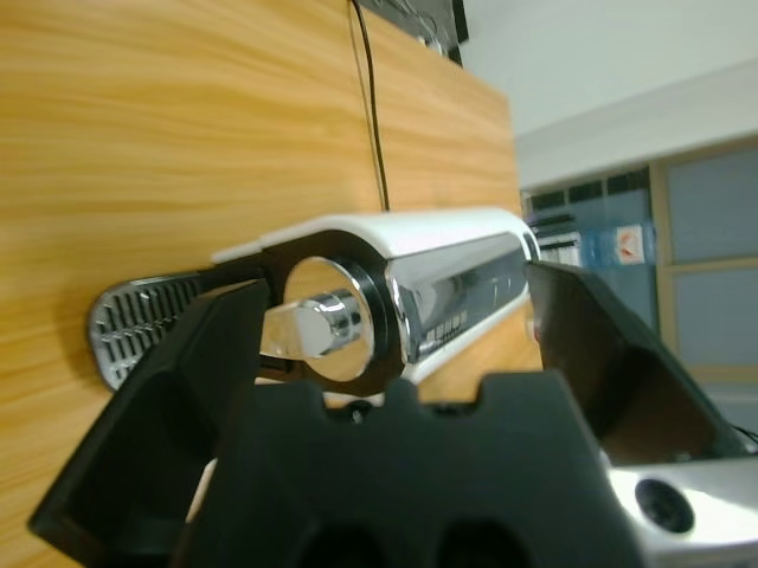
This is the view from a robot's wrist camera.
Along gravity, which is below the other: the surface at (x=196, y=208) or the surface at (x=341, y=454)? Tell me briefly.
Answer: It's the surface at (x=196, y=208).
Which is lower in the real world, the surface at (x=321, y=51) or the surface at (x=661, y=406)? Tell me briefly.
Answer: It's the surface at (x=321, y=51).
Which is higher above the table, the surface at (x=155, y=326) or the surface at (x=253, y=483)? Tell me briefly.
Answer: It's the surface at (x=253, y=483).
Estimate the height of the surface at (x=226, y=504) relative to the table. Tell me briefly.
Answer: Its height is 0.260 meters.
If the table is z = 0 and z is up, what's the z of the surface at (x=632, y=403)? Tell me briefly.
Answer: Its height is 0.297 meters.
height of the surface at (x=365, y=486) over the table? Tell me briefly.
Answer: Its height is 0.273 meters.
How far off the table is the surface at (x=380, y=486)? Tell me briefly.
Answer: Its height is 0.275 meters.
